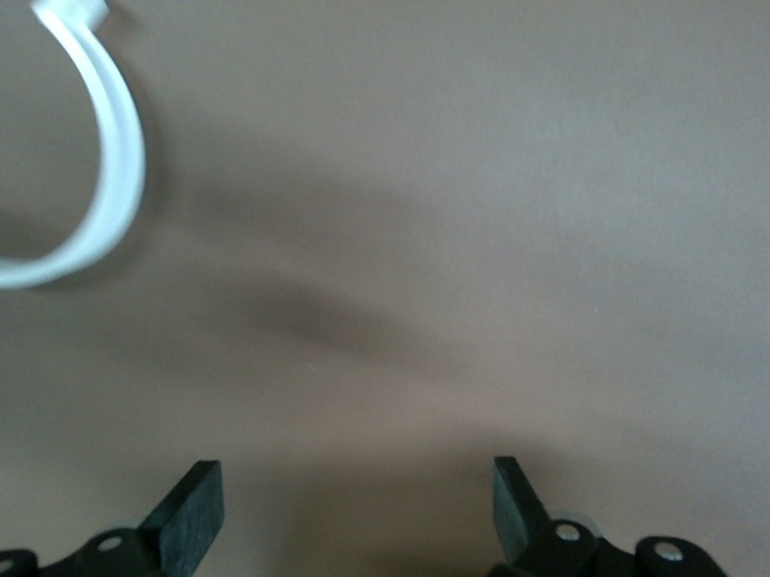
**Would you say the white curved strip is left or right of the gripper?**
Left.

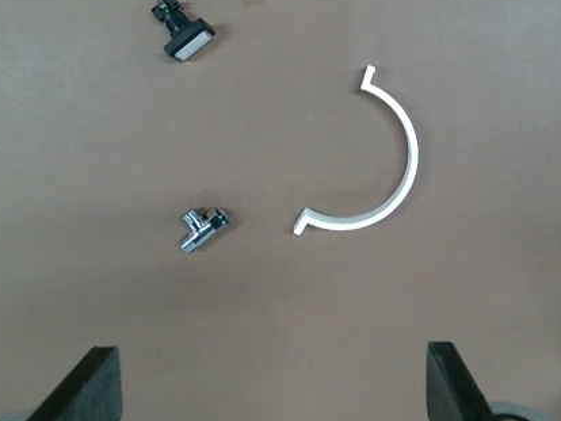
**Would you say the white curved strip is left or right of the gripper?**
Right.

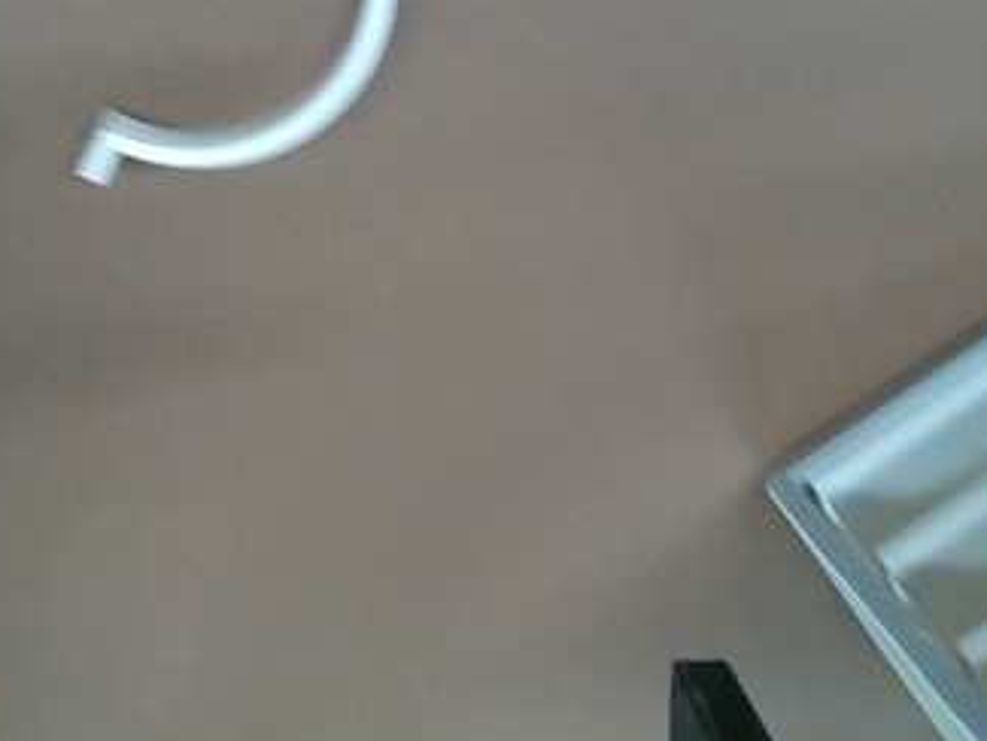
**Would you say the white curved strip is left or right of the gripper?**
Left.

